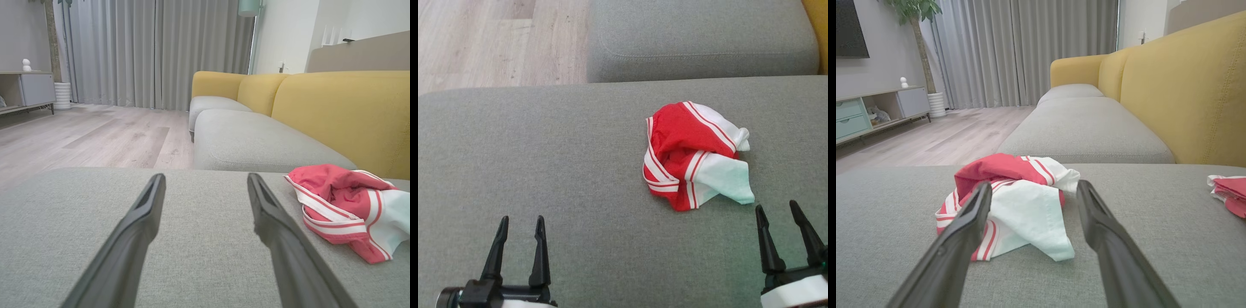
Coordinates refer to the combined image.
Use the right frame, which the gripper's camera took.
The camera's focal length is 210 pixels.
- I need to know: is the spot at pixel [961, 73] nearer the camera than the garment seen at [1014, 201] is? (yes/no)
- No.
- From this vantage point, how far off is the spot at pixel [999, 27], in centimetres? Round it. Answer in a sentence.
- The camera sees the spot at pixel [999, 27] at a depth of 340 centimetres.
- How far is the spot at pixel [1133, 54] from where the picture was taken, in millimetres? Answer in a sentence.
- The estimated depth of the spot at pixel [1133, 54] from the camera is 1298 millimetres.
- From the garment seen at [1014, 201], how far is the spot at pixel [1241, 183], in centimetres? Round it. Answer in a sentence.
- The direct distance between the garment seen at [1014, 201] and the spot at pixel [1241, 183] works out to 30 centimetres.
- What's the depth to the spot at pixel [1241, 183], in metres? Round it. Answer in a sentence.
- The spot at pixel [1241, 183] is at a depth of 0.28 metres.
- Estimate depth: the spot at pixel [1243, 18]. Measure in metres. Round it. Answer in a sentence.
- The camera is separated from the spot at pixel [1243, 18] by 0.47 metres.
